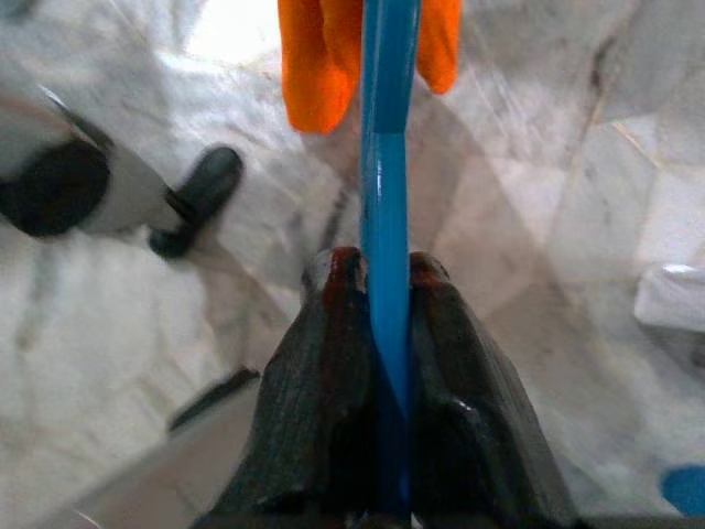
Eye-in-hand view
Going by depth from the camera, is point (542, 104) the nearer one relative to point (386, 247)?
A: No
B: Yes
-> A
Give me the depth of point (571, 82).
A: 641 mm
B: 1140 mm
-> A
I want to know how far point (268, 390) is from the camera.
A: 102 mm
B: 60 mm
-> B
